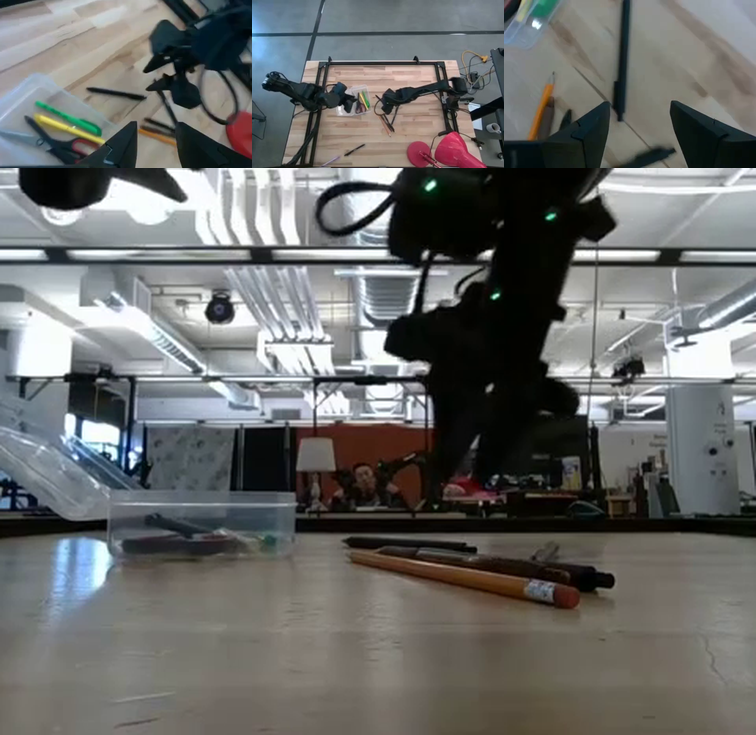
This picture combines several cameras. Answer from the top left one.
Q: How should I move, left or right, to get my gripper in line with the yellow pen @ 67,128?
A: Hmm, left.
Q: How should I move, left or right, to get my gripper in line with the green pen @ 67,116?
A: Hmm, left.
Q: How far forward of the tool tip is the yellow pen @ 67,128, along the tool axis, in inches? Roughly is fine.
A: 8 inches in the pointing direction.
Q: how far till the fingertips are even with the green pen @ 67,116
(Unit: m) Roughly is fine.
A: About 0.21 meters, forward only.
